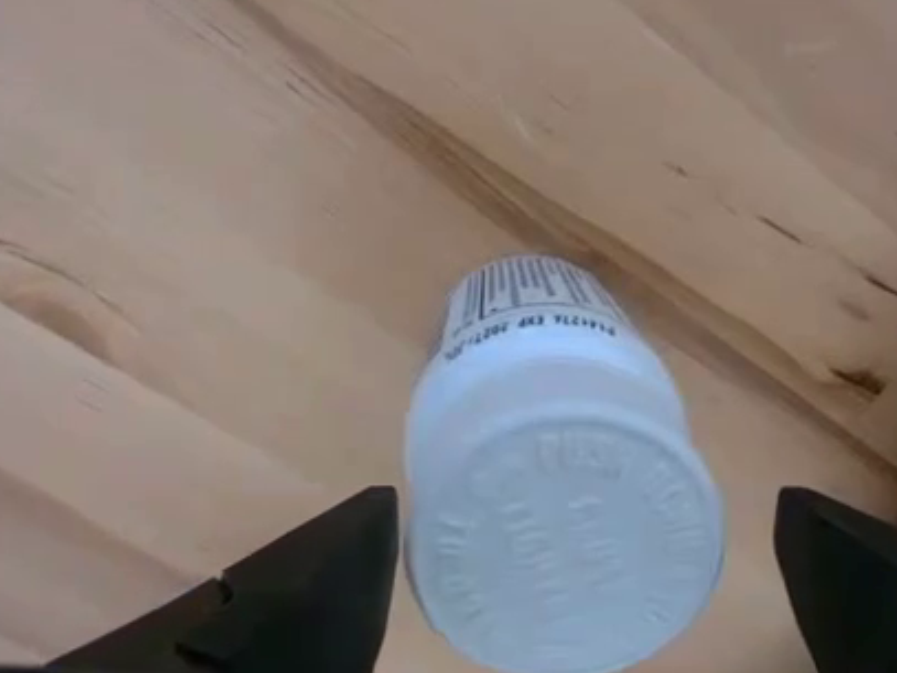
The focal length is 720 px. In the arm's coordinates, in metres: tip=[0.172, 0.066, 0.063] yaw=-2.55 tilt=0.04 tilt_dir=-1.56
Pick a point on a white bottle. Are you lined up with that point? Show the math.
White bottle: at (565, 537)
Where the gripper would land: (596, 511)
Gap right in the picture ≈ -0.006 m
Gap up in the picture ≈ 0.005 m (measured in the arm's xy plane; from this camera angle, the point appears below the landing spot)
Picture right, in the arm's axes = (cos(yaw), sin(yaw)) = (cos(-2.55), sin(-2.55)) = (-0.830, -0.558)
Picture up, in the arm's axes = (-sin(yaw), cos(yaw)) = (0.558, -0.830)
Move = gap right × picture right + gap up × picture up = -0.006 × (-0.830, -0.558) + 0.005 × (0.558, -0.830) = (0.008, -0.001) m
Target = tip + move = (0.172, 0.066) + (0.008, -0.001) = (0.180, 0.065) m
Length of the move = √(0.008² + (-0.001)²) = 0.008 m
Lined up (within 0.02 m)? 0.008 < 0.02, so yes
